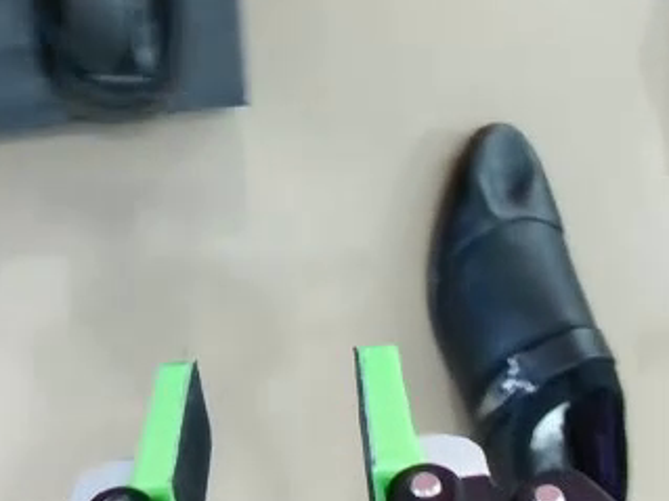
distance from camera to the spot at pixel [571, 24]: 0.53m.
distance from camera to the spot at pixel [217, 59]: 0.39m.
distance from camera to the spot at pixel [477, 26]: 0.51m.
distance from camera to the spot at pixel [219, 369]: 0.45m.
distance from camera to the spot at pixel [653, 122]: 0.55m.
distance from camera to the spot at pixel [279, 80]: 0.47m.
